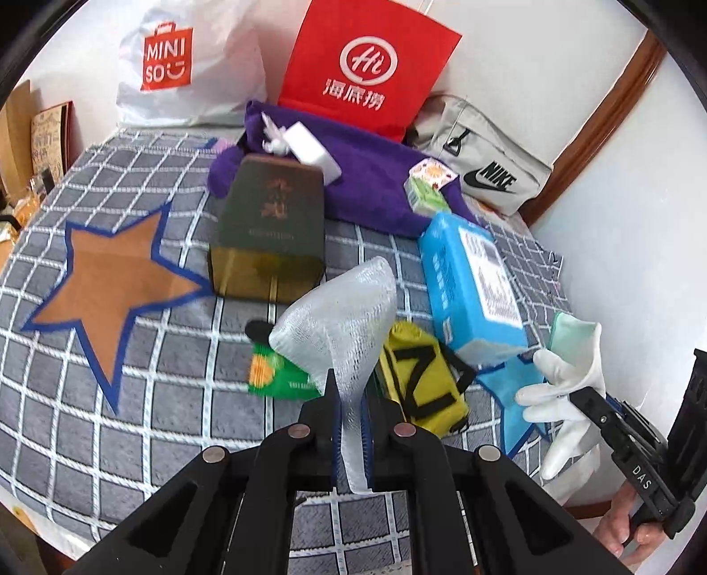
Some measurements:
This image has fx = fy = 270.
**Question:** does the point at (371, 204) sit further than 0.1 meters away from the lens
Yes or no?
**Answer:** Yes.

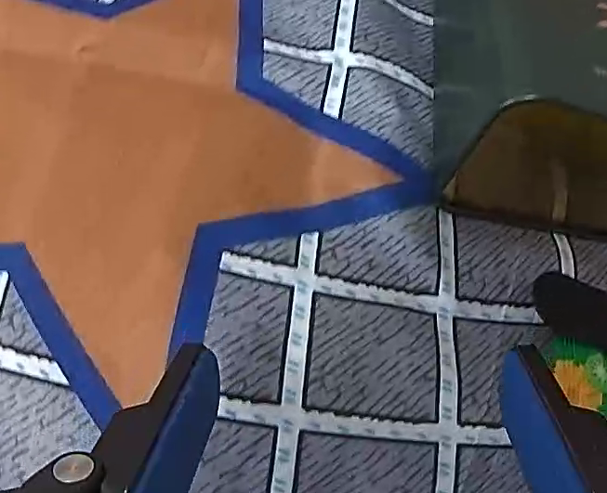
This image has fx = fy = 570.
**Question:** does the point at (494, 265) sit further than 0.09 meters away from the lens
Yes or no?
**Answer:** Yes.

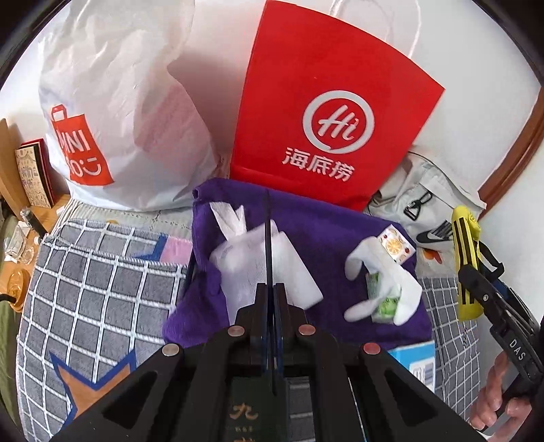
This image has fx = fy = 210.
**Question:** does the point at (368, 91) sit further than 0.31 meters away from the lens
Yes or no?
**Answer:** No.

